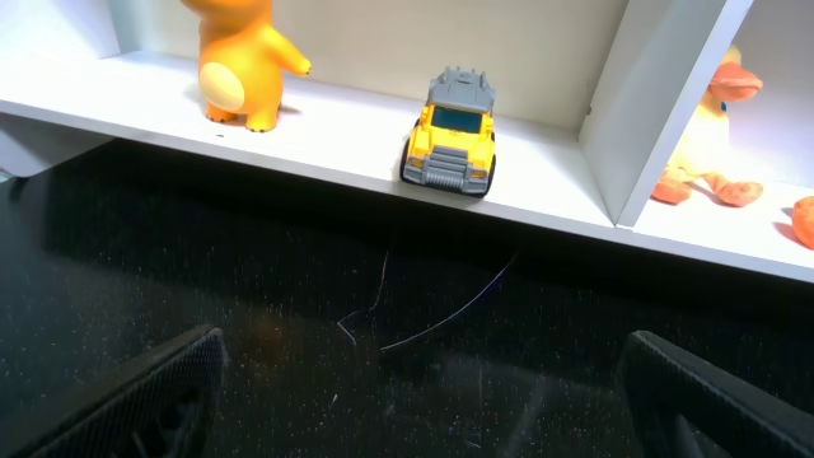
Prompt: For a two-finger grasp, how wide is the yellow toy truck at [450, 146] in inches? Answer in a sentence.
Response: A gripper closing on the yellow toy truck at [450, 146] needs an opening of about 2.0 in.

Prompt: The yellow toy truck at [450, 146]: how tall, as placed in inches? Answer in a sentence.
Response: As it sits, the yellow toy truck at [450, 146] is 2.8 in tall.

